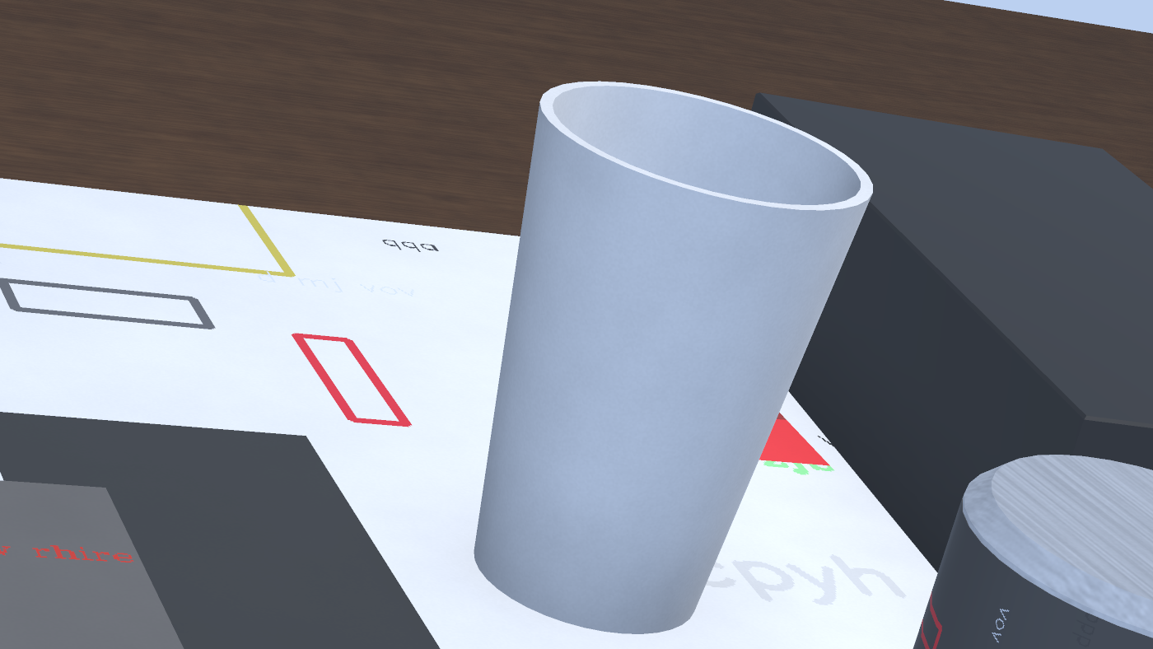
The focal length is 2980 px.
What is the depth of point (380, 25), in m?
4.645
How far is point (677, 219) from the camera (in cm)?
66.0
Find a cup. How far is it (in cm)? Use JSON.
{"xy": [651, 343], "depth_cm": 67.3}
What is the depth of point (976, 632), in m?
0.533
